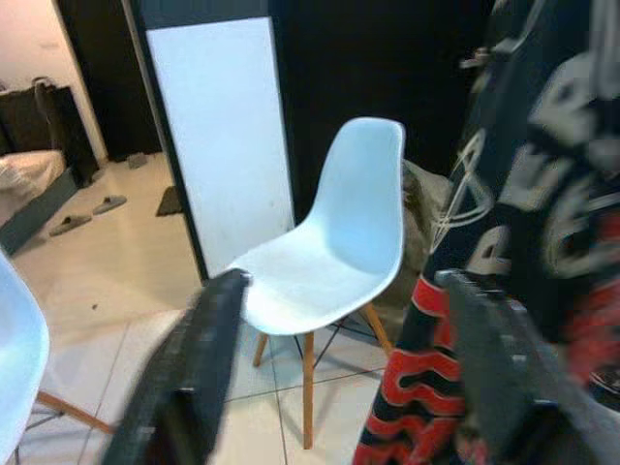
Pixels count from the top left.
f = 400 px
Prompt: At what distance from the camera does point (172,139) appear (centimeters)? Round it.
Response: About 111 centimeters.

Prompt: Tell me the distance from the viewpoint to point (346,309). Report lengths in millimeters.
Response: Looks like 856 millimeters.

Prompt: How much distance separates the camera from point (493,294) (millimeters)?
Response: 92 millimeters or so.

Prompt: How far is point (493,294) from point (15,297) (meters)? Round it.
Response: Somewhere around 0.97 meters.

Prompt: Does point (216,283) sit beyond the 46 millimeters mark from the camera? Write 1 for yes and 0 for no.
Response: 1

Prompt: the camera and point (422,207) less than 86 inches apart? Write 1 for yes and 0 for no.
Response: 1

